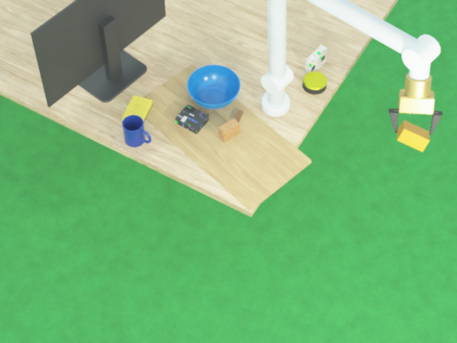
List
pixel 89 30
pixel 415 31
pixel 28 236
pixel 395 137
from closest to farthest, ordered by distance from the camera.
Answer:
pixel 89 30 < pixel 28 236 < pixel 395 137 < pixel 415 31

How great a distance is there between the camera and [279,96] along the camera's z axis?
3.223 meters

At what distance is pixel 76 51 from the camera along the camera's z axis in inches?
123.54

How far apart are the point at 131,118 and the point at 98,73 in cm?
29.5

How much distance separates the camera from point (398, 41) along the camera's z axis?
8.885ft

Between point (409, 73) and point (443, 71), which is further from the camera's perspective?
point (443, 71)

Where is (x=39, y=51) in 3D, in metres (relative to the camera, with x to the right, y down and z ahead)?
(-0.590, -0.374, 2.987)

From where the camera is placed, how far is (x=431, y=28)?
4.606 meters

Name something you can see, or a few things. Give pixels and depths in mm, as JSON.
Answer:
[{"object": "box", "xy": [229, 130], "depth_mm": 3176}, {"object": "sponge", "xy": [138, 107], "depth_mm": 3265}]

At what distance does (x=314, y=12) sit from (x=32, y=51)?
1.048m

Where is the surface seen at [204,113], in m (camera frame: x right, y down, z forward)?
(-0.081, -0.195, 3.245)

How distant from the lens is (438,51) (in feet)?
8.895

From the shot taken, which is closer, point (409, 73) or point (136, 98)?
point (409, 73)

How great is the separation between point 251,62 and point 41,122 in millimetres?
1255

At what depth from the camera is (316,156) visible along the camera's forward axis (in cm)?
415.4

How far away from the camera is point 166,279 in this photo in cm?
380.0

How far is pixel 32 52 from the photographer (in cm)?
345.0

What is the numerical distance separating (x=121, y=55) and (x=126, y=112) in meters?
0.282
